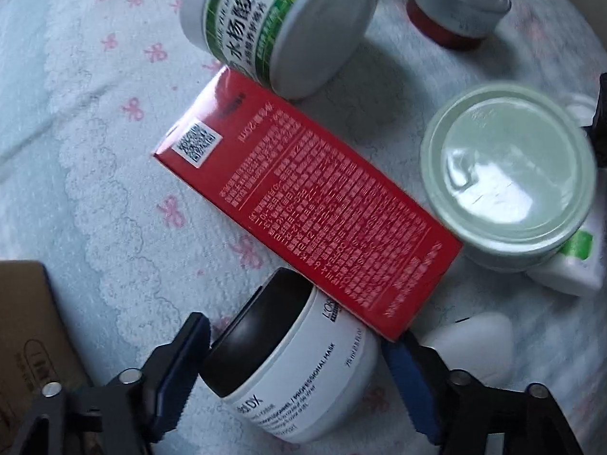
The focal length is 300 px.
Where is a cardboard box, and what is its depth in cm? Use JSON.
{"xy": [292, 184], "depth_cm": 8.4}
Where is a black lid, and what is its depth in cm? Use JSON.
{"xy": [271, 312], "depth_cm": 8.2}
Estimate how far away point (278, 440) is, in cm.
11.8
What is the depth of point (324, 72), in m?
0.110
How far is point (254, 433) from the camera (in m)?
0.118
